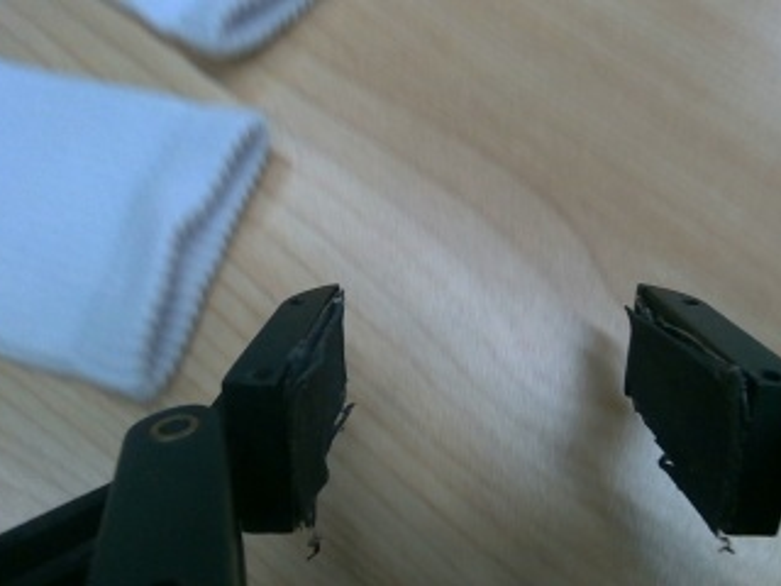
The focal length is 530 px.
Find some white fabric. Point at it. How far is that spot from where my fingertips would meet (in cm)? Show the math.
Where the fingertips would meet: at (482, 323), depth ≈ 11.2 cm
White fabric: at (91, 177), depth ≈ 13.0 cm
Ahead = object depth − fingertip depth = 13.0 − 11.2 = 1.8 cm
Right of the fingertips ≈ -9.5 cm
Down from the fingertips ≈ -3.5 cm
Straight-line distance = √(ahead² + right² + down²) = √(1.8² + (-9.5)² + (-3.5)²) = 10.3 cm
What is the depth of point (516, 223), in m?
0.129
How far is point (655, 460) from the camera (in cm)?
11.2
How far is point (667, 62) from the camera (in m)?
0.142
